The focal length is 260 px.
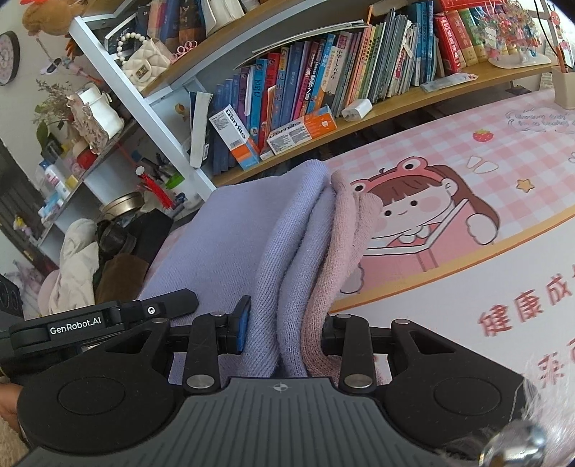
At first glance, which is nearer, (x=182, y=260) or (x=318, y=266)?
(x=318, y=266)

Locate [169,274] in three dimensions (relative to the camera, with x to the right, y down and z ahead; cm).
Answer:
(-8.2, 2.7, 19.0)

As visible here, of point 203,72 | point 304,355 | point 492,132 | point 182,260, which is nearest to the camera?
point 304,355

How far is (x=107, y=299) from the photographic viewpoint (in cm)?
50.7

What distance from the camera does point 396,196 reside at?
1.088 feet

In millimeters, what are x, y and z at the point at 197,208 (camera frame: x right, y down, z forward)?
(-226, -86, 724)

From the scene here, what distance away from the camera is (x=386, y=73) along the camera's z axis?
440 millimetres

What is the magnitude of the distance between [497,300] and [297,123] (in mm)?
480

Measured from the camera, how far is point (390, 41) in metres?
0.393

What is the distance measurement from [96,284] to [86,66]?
72.3 cm

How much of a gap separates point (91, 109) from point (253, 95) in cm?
38.3

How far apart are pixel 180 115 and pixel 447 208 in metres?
0.652

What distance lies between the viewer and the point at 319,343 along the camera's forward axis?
0.324 feet

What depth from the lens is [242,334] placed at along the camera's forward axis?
9.8 cm

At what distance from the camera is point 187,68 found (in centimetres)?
48.7

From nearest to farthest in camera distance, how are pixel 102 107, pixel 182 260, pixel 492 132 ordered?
pixel 182 260
pixel 492 132
pixel 102 107

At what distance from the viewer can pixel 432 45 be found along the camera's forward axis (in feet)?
1.219

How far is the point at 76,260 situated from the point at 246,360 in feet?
2.445

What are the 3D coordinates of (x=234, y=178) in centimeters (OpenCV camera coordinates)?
(-10.0, -13.9, 59.9)

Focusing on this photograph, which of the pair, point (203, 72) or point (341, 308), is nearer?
point (341, 308)

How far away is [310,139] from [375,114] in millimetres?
142

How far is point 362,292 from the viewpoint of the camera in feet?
0.859
